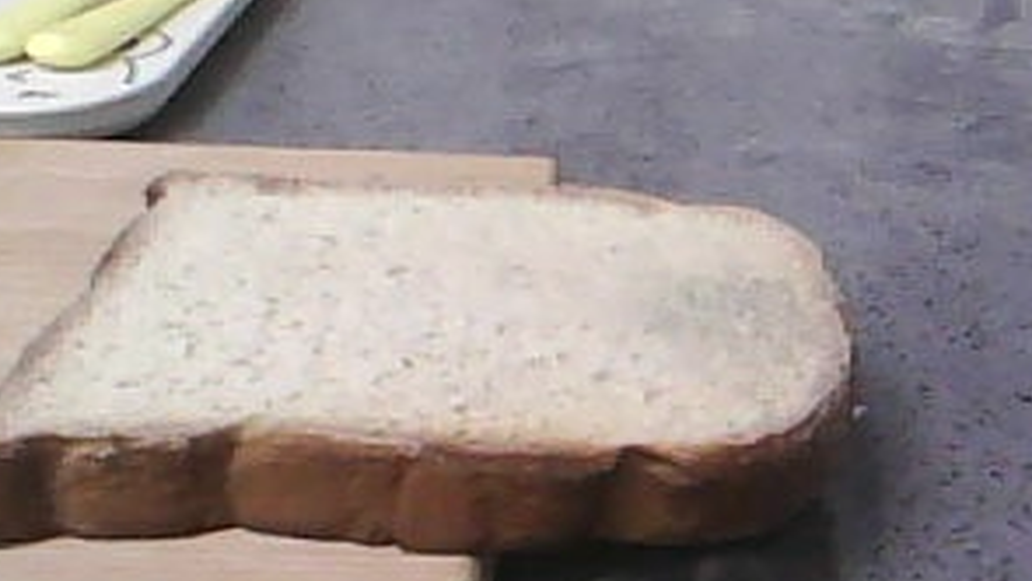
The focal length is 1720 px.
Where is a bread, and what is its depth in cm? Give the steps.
Location: (481, 372)
Edge pixels: (20, 359), (853, 371)
Apparent size = √((853 - 20)² + (371 - 359)²) = 833 px
True size ≈ 13.7 cm
Distance = focal length × true size / apparent size = 1720 × 13.7 / 833 = 28.3 cm
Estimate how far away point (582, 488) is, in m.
0.261
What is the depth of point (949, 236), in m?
0.423
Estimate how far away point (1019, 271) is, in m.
0.404
